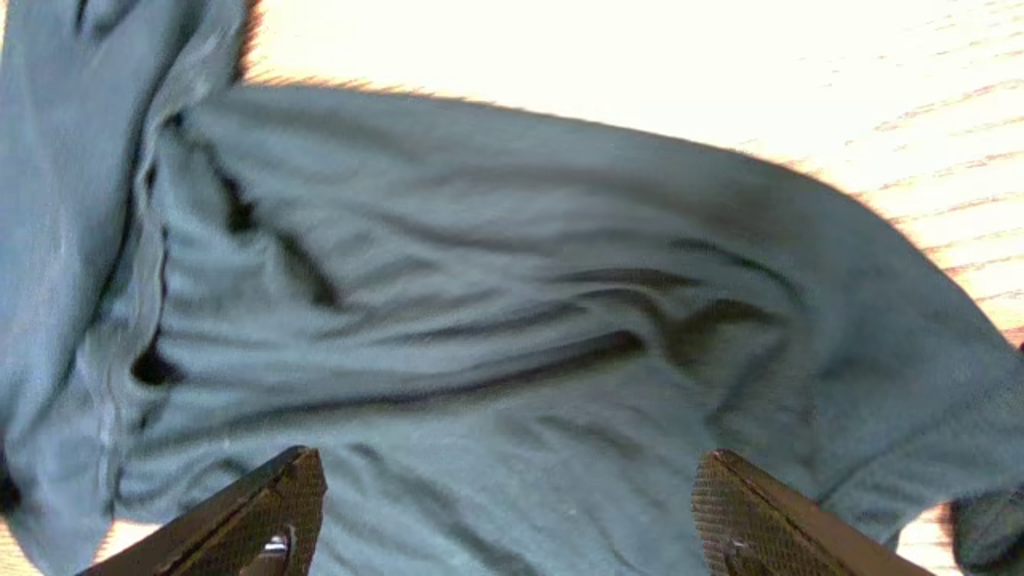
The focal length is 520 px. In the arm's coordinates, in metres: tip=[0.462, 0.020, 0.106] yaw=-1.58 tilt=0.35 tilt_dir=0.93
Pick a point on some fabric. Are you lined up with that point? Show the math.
Fabric: pixel (514, 303)
Going straight down, the gripper lands at: (591, 314)
Error right in the image ≈ -0.031 m
Error up in the image ≈ 0.002 m
Image right, in the arm's axes = (cos(yaw), sin(yaw)) = (cos(-1.58), sin(-1.58)) = (-0.009, -1.000)
Image up, in the arm's axes = (-sin(yaw), cos(yaw)) = (1.000, -0.009)
Move = error right × image right + error up × image up = -0.031 × (-0.009, -1.000) + 0.002 × (1.000, -0.009) = (0.002, 0.031) m
Target = tip + move = (0.462, 0.020) + (0.002, 0.031) = (0.464, 0.051) m
Distance to move = √(0.002² + 0.031²) = 0.031 m
Lined up (within 0.02 m)? 0.031 ≥ 0.02, so no
